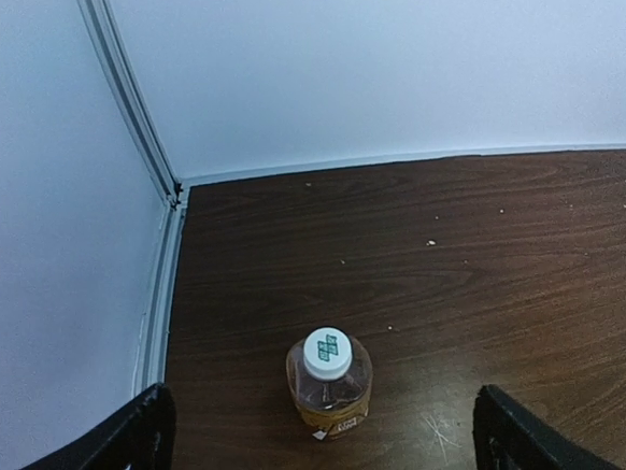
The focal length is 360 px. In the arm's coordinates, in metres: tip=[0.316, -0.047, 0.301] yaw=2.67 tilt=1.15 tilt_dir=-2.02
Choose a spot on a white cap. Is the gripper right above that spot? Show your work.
White cap: pixel (328, 345)
Spot straight below the gripper: (338, 466)
Offset right in the image ≈ -0.002 m
Offset up in the image ≈ 0.064 m
Image right, in the arm's axes = (cos(yaw), sin(yaw)) = (cos(2.67), sin(2.67)) = (-0.891, 0.454)
Image up, in the arm's axes = (-sin(yaw), cos(yaw)) = (-0.454, -0.891)
Move = offset right × image right + offset up × image up = -0.002 × (-0.891, 0.454) + 0.064 × (-0.454, -0.891) = (-0.027, -0.058) m
New position = tip + move = (0.316, -0.047) + (-0.027, -0.058) = (0.289, -0.105) m
Distance to move = √((-0.027)² + (-0.058)²) = 0.064 m
Lined up (within 0.02 m)? 0.064 ≥ 0.02, so no
